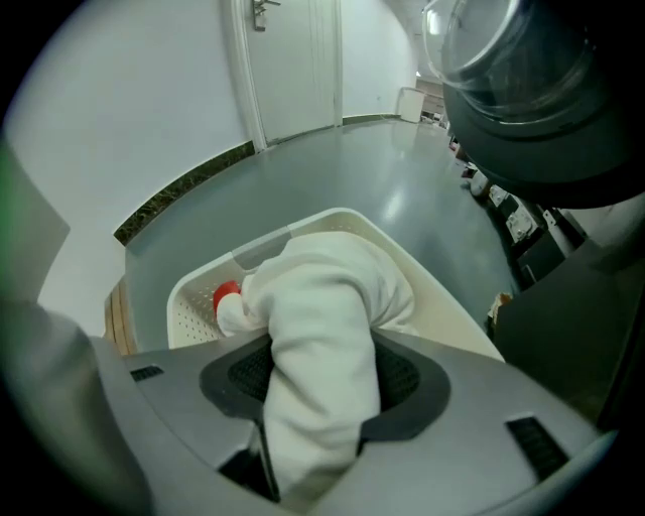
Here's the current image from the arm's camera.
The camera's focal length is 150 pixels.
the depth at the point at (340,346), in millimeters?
72
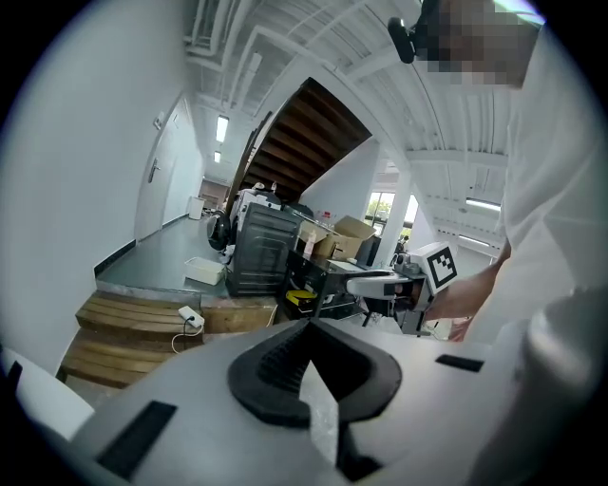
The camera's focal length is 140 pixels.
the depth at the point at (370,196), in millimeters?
1915
